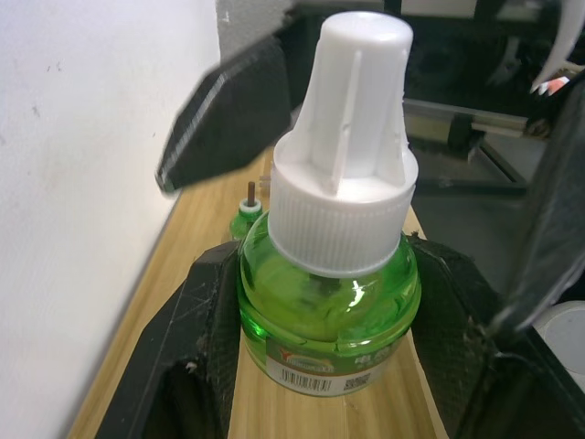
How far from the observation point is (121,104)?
0.30 meters

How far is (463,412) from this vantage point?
64 millimetres

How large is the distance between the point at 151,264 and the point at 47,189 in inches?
5.98

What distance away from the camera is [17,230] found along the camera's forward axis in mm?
194

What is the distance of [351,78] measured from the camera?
0.05 metres

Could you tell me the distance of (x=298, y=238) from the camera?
0.06 m

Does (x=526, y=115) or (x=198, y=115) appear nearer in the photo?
(x=198, y=115)

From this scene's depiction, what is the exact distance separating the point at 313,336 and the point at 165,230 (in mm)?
358

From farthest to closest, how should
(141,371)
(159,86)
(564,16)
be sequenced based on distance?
1. (159,86)
2. (564,16)
3. (141,371)

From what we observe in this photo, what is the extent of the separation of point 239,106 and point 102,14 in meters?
0.25

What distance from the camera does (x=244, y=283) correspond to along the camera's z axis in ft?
0.25

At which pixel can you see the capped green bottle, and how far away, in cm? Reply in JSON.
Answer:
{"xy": [329, 303], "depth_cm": 6.7}

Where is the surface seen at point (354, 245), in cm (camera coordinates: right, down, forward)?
(1.1, 0.5, 6.1)

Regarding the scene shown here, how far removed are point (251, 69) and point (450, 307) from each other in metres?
0.07

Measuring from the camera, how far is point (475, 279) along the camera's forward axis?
68mm

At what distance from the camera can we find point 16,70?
187 mm

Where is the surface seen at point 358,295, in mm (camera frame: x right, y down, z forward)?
(13, 15, 68)

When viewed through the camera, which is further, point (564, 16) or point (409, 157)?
point (564, 16)
